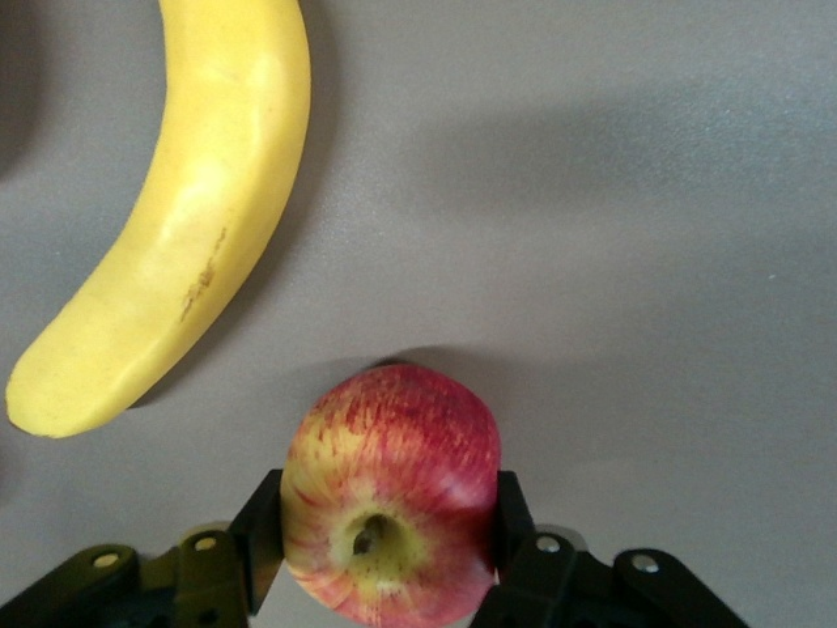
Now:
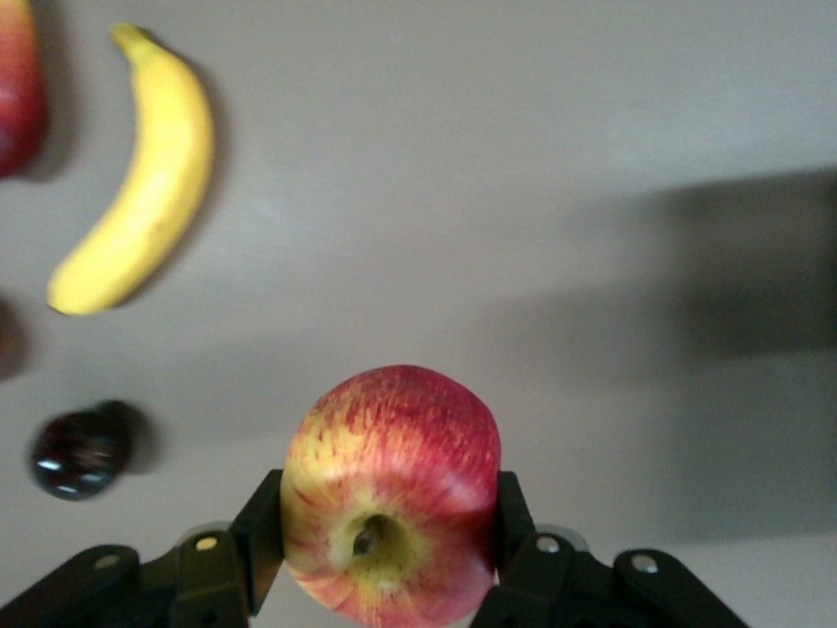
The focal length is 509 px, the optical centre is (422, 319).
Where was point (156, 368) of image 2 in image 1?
[203, 507]
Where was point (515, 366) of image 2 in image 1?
out of view
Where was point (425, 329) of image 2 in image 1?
[706, 458]
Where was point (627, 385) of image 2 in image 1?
out of view
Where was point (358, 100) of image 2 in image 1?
[624, 4]
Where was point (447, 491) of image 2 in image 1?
moved
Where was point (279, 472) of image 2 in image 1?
on the gripper
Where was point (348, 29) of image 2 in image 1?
out of view
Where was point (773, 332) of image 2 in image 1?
out of view
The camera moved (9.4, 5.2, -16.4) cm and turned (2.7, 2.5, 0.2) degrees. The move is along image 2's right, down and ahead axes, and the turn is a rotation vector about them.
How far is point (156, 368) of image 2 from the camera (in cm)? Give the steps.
Match in image 1: (203, 507)
Lens distortion: small
Without the rotation = (203, 507) rotated by (-2.7, -2.5, -0.2) degrees = (172, 540)
Disparity in y = 540 − 368 = 172 px
Pixels from centre = 540 − 319 = 221 px
Depth = (focal length × move down − pixels from centre × move ahead) ÷ disparity = (509 × 5.2 − 221 × (-16.4)) ÷ 172 = (2646.8 − (-3624.4)) ÷ 172 = 6271.2 ÷ 172 = 36.5 cm
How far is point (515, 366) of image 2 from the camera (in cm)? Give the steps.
Match in image 1: out of view, so can't triangulate
Depth ≈ 35.2 cm
